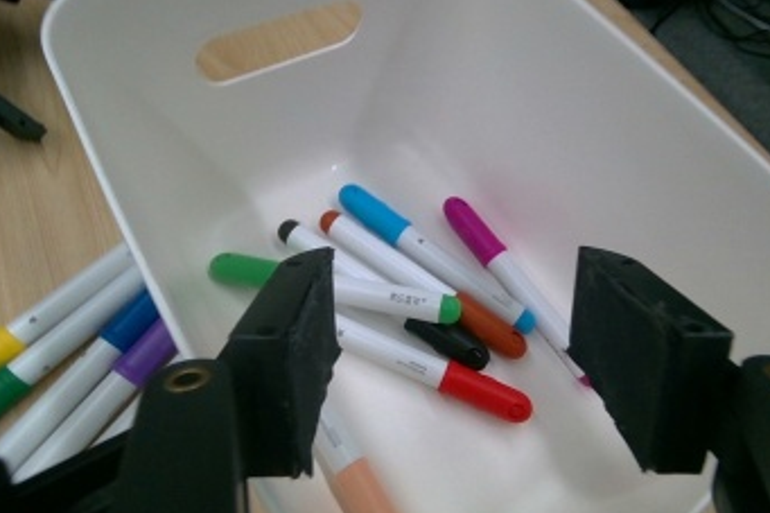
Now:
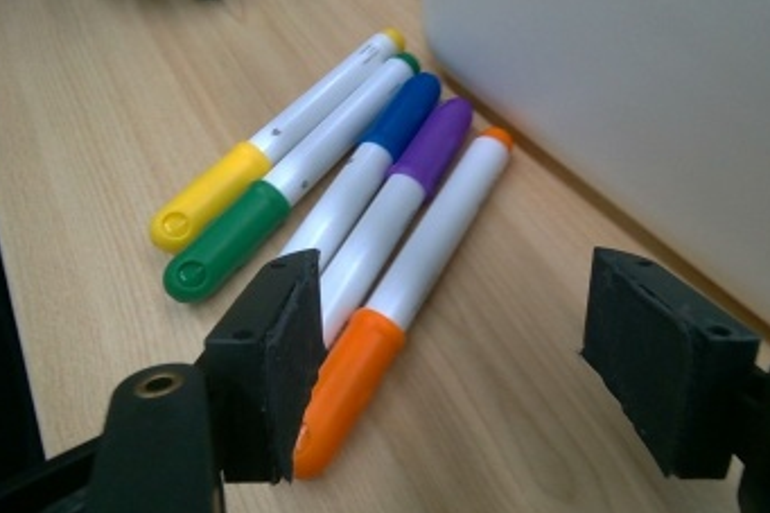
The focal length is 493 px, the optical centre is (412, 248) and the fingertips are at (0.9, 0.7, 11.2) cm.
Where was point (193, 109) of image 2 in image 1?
out of view
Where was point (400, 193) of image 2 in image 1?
[113, 388]
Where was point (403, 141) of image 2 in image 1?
[131, 338]
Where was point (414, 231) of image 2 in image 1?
[111, 423]
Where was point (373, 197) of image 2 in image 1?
[91, 390]
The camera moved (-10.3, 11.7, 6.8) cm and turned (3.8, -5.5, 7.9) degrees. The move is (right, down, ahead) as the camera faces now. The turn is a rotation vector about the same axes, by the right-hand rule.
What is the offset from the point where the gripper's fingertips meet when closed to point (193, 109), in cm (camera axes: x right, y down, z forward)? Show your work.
Same point in image 1: out of view, so can't triangulate
Depth: about 21.0 cm
Right of the camera = (x - centre x) * depth / focal length = (193 - 412) * 21.0 / 493 = -9.3 cm
Down from the camera = (y - centre y) * depth / focal length = (109 - 248) * 21.0 / 493 = -5.9 cm
From the fingertips = (right, down, depth) - fingertips = (-9.3, -5.9, 21.0) - (0.9, 0.7, 11.2) = (-10.2, -6.6, 9.8) cm
Is that point where the fingertips would close? no
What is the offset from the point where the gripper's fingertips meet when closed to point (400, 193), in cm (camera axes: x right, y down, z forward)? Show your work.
Same point in image 1: (113, 388)
Lens distortion: small
With the camera's turn undone = (113, 388) rotated by (-3.8, 5.5, -7.9) degrees = (191, 452)
Disparity in y = 452 - 193 = 259 px
Pixels from centre = 452 - 248 = 204 px
Depth = (focal length * move down - pixels from centre * move ahead) / disparity = (493 * 11.7 - 204 * 6.8) / 259 = (5768.1 - 1387.2) / 259 = 4380.9 / 259 = 16.9 cm
Right of the camera = (x - centre x) * depth / focal length = (400 - 412) * 16.9 / 493 = -0.4 cm
Down from the camera = (y - centre y) * depth / focal length = (193 - 248) * 16.9 / 493 = -1.9 cm
From the fingertips = (right, down, depth) - fingertips = (-0.4, -1.9, 16.9) - (0.9, 0.7, 11.2) = (-1.3, -2.6, 5.7) cm
Is that point where the fingertips would close? no
